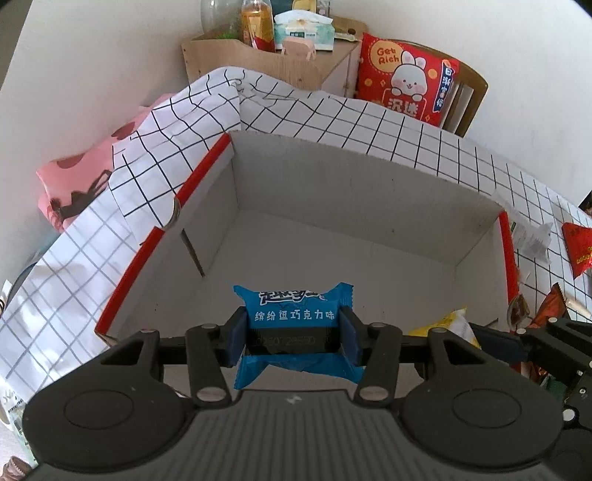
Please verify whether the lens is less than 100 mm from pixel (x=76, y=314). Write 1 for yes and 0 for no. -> 0
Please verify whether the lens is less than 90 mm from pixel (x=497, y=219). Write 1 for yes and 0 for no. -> 0
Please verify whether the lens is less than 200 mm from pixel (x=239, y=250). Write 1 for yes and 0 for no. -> 0
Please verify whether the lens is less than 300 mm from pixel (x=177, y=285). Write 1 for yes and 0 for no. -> 1
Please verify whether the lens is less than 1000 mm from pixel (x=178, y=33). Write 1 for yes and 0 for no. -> 1
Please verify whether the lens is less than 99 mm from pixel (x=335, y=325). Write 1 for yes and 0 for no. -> 0
